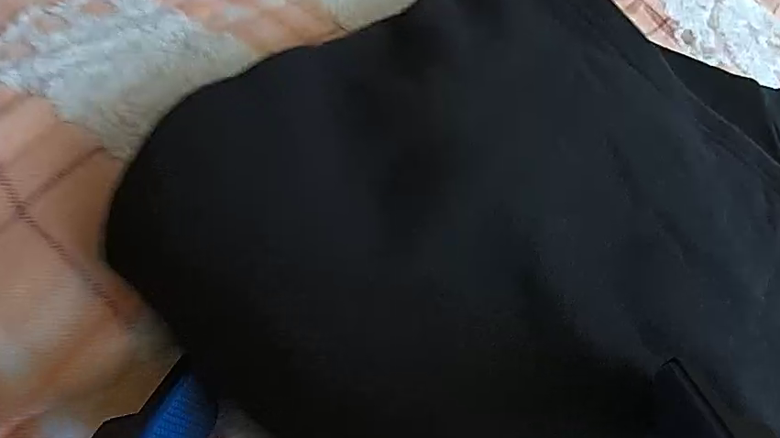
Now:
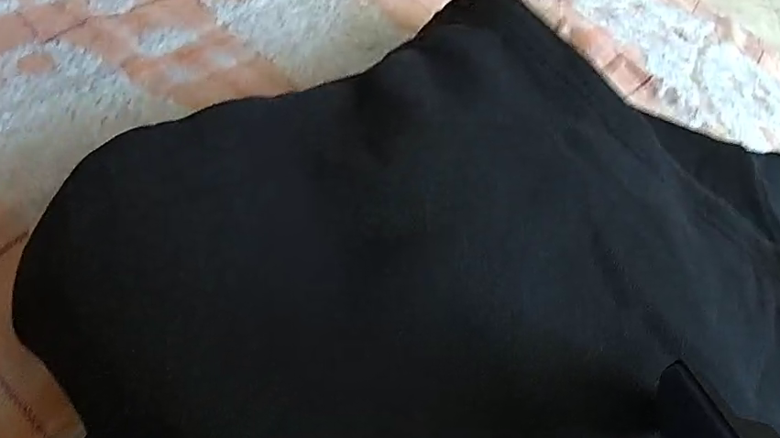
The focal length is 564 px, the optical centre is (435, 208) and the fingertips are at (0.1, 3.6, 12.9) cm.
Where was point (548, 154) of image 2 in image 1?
[573, 77]
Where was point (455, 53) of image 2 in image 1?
out of view
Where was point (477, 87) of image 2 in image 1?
[504, 22]
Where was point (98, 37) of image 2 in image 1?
out of view
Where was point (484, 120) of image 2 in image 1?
[515, 46]
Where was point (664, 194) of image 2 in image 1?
[680, 119]
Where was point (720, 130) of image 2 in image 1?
[735, 68]
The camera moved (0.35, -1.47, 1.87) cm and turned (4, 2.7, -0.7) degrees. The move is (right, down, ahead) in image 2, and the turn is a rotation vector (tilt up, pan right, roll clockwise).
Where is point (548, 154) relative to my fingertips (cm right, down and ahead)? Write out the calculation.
Match in image 1: (573, 77)
Lens distortion: too large to triangulate
Estimated depth ≈ 16.4 cm
Right of the camera = (x − centre x) × depth / focal length = (548 − 435) × 16.4 / 564 = 3.3 cm
Down from the camera = (y − centre y) × depth / focal length = (154 − 208) × 16.4 / 564 = -1.6 cm
Offset = (right, down, depth) − fingertips = (3.3, -1.6, 16.4) − (0.1, 3.6, 12.9) = (3.2, -5.2, 3.5) cm
Between the fingers? no
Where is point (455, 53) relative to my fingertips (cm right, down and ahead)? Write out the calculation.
Match in image 1: out of view, so can't triangulate
Estimated depth ≈ 17.8 cm
Right of the camera = (x − centre x) × depth / focal length = (455 − 435) × 17.8 / 564 = 0.6 cm
Down from the camera = (y − centre y) × depth / focal length = (53 − 208) × 17.8 / 564 = -4.9 cm
Offset = (right, down, depth) − fingertips = (0.6, -4.9, 17.8) − (0.1, 3.6, 12.9) = (0.5, -8.5, 4.9) cm
Between the fingers? no
